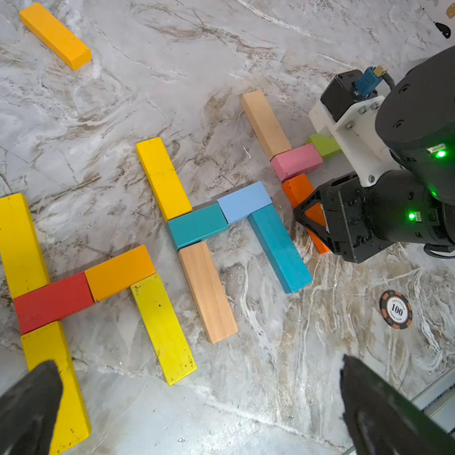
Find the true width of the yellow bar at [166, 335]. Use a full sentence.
Measured across, the yellow bar at [166, 335] comes to 2.8 cm.

